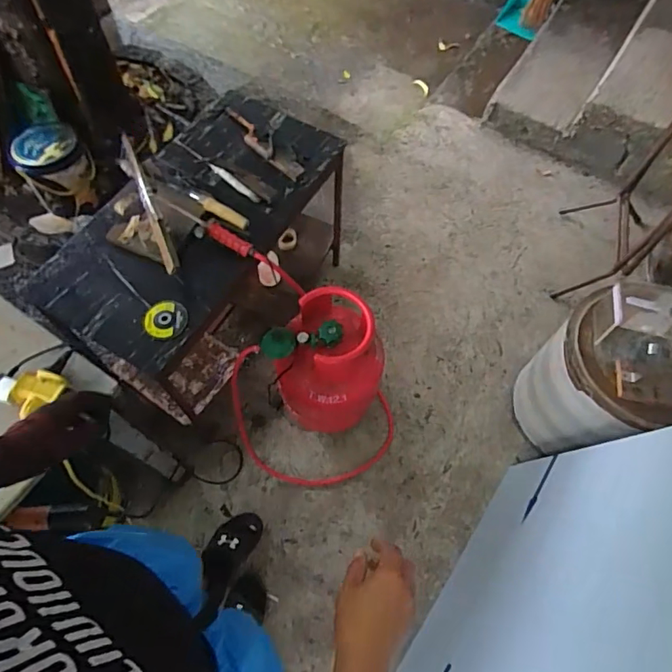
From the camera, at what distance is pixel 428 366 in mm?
1724

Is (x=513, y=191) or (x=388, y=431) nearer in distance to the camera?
(x=388, y=431)

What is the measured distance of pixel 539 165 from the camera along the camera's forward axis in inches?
84.22

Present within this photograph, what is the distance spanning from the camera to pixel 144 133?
6.234 feet

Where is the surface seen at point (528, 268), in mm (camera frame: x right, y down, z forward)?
(757, -267, 1937)

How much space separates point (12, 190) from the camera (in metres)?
1.849

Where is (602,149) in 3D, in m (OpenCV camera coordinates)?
(1.102, -0.771, 2.042)

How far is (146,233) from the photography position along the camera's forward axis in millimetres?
1133

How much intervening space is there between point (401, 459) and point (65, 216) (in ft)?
4.753

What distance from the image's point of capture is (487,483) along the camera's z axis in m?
1.552

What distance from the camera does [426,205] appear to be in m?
2.058

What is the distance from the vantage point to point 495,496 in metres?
1.518

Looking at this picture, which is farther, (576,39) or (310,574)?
(576,39)

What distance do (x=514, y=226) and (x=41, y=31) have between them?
5.763ft

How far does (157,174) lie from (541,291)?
55.57 inches

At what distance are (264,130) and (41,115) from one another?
0.939 meters

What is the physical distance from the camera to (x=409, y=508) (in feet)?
4.941

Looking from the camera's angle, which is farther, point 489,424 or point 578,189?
point 578,189

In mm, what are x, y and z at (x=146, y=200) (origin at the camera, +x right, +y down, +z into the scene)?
(-422, -302, 1099)

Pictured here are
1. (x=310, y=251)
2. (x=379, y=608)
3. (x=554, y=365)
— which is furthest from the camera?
(x=310, y=251)

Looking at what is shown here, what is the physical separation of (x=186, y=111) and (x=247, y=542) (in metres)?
1.695

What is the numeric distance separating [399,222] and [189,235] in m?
1.032

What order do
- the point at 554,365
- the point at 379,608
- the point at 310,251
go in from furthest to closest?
1. the point at 310,251
2. the point at 554,365
3. the point at 379,608
